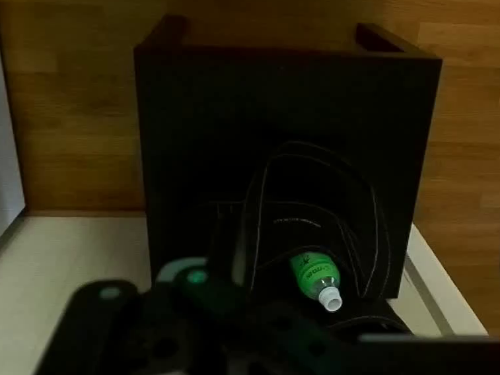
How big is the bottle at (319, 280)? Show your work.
Physical size ~ 9.8 cm
Opposite edges: (308, 252), (331, 311)
Size in the image = sqrt((331 - 308)**2 + (311 - 252)**2) = 63 px
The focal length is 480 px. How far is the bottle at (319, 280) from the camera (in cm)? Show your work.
Depth = focal length * physical size / size in the image = 480 * 9.8 / 63 = 74.7 cm
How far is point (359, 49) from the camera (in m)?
1.281
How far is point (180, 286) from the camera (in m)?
0.112
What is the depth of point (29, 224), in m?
1.385
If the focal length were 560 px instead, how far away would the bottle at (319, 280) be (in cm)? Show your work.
Depth = focal length * physical size / size in the image = 560 * 9.8 / 63 = 87.1 cm
